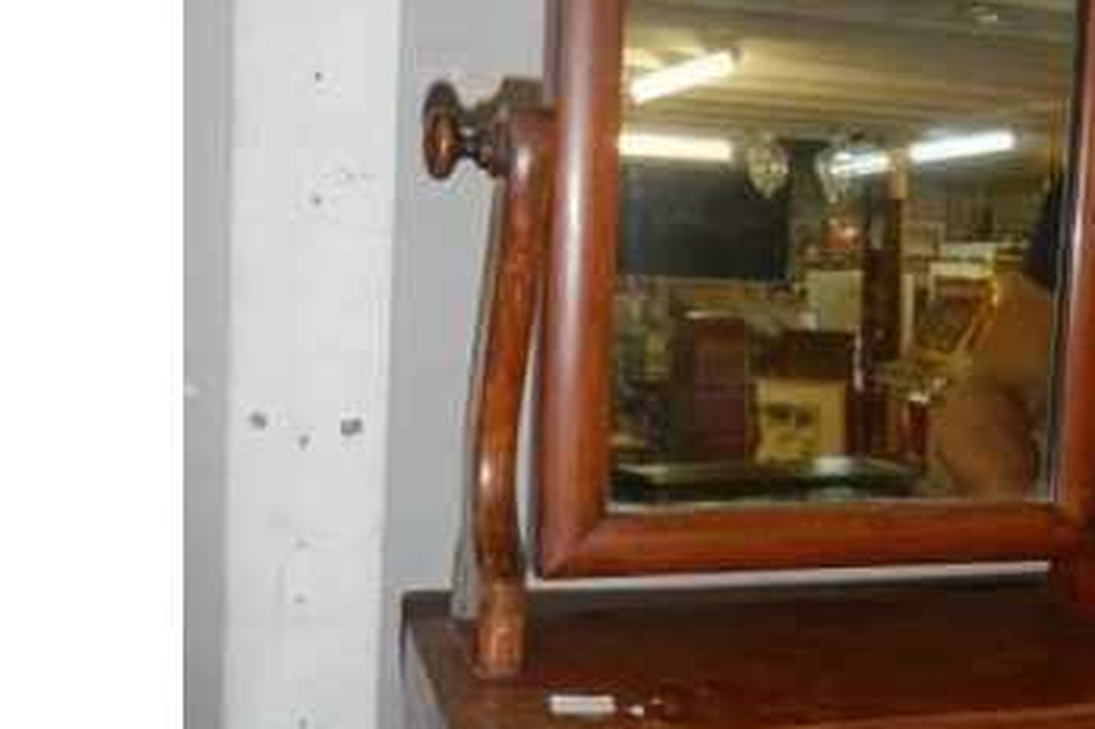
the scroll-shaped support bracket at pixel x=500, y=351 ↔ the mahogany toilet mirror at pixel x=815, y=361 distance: 17.4 cm
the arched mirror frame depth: 91.1 cm
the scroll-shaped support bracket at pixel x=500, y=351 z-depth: 91.4 cm
